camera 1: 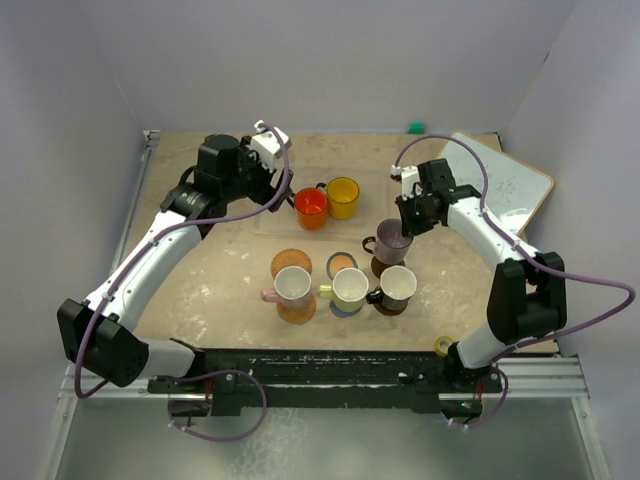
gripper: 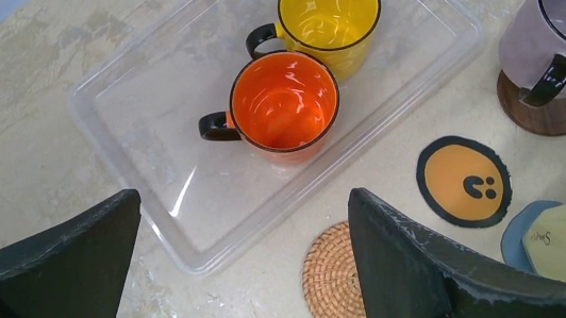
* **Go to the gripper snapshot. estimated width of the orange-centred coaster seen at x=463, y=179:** 8.5 centimeters
